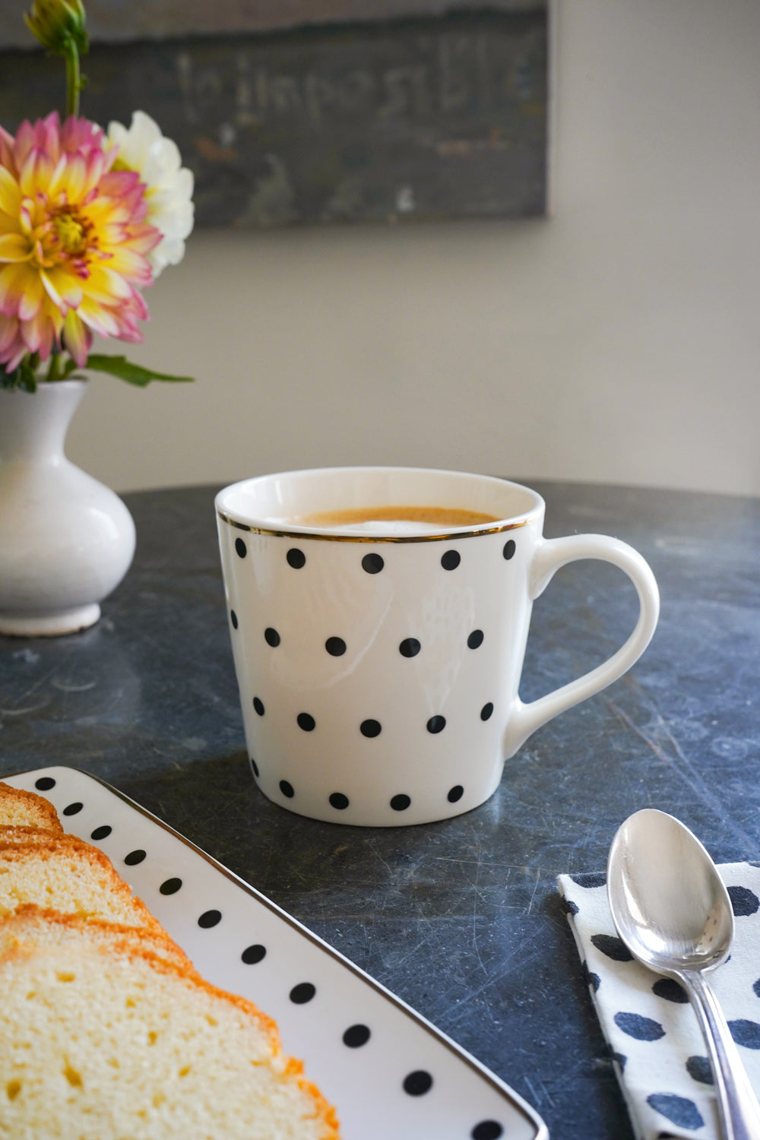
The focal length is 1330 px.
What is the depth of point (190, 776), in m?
0.377
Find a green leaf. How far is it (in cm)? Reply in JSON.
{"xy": [130, 371], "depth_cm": 51.3}
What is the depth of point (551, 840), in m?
0.344
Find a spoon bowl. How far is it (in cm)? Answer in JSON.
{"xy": [668, 895], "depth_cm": 31.0}
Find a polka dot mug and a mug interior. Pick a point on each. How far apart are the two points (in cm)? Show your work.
Polka dot mug: pixel (393, 635), depth ≈ 33.8 cm
Mug interior: pixel (369, 492), depth ≈ 40.7 cm
Offset in the image plane ≈ 4.1 cm
Depth offset = 40.7 − 33.8 = 6.9 cm
Distance = √(offset in the image plane² + depth offset²) = √(4.1² + 6.9²) = 8.0 cm
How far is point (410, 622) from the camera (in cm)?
33.8
